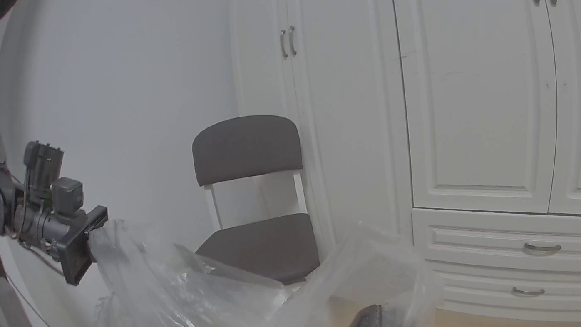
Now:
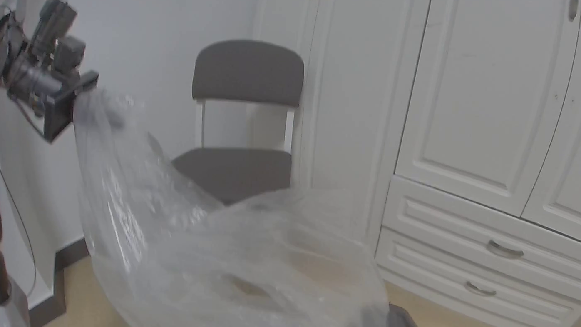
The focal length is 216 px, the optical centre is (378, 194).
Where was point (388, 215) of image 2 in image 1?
[418, 247]
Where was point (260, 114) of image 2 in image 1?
[267, 182]
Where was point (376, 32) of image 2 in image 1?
[355, 76]
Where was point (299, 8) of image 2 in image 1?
[274, 72]
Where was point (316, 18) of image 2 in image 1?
[294, 78]
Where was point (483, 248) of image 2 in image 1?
[520, 252]
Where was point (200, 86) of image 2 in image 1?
[204, 174]
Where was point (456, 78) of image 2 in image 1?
[446, 99]
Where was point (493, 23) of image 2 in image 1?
[464, 34]
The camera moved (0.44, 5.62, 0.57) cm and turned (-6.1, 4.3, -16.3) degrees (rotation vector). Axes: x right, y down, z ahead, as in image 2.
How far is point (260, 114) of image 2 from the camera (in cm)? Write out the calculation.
Match in image 1: (267, 182)
Lens distortion: too large to triangulate
Depth ≈ 86.6 cm
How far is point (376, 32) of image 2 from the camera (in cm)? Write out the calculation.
Match in image 1: (355, 76)
Lens distortion: too large to triangulate
Depth ≈ 55.1 cm
